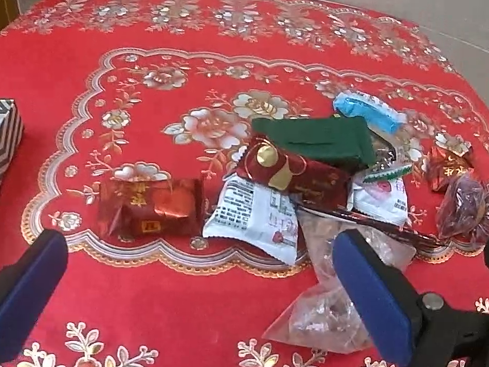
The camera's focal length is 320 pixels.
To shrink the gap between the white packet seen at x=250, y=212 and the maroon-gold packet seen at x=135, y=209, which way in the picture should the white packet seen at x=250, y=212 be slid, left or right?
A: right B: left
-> B
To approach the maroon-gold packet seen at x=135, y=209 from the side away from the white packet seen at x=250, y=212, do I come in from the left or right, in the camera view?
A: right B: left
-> B
